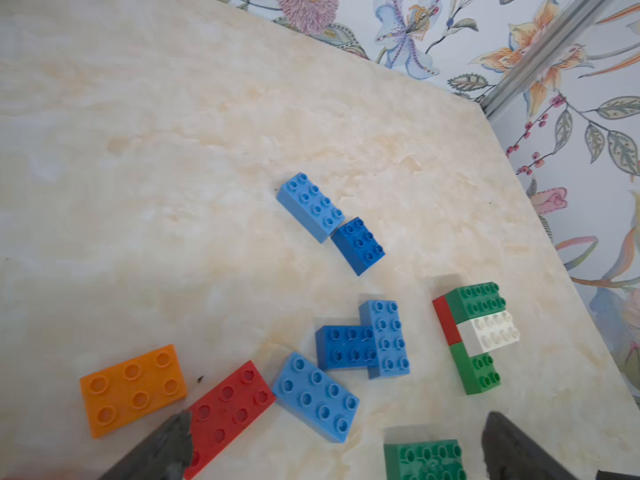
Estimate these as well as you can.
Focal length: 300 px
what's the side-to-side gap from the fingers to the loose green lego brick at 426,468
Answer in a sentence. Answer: The TCP must translate sideways to align with the loose green lego brick at 426,468, by 2.6 in right.
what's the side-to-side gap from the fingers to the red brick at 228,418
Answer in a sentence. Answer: The TCP must translate sideways to align with the red brick at 228,418, by 2.6 in left.
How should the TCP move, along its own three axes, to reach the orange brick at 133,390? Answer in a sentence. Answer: The fingertips will meet the orange brick at 133,390 after a gripper-frame move of 4.6 in left, 1.9 in down and 2.3 in forward.
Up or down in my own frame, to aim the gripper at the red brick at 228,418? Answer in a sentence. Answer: In the gripper's own frame, the vertical direction toward the red brick at 228,418 is down.
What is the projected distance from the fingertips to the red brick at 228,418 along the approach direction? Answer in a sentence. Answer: The gripper's remaining advance to be level with the red brick at 228,418 is 2.4 in.
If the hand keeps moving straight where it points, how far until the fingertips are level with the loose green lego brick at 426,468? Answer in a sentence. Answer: Along the tool axis, the loose green lego brick at 426,468 sits beyond the tool tip by 2.9 in.
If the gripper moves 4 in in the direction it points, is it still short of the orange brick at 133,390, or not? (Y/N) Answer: N
